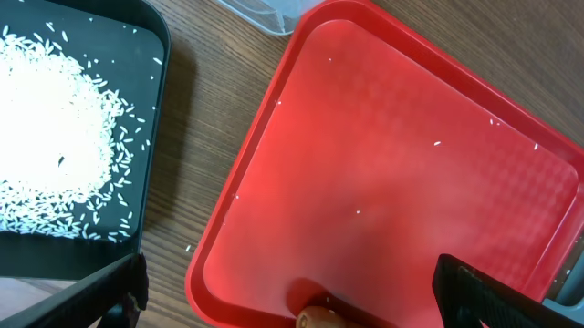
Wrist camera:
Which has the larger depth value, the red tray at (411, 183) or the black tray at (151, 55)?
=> red tray
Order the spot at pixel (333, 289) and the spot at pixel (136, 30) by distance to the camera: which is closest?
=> spot at pixel (136, 30)
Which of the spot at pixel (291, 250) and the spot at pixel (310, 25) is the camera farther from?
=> spot at pixel (291, 250)
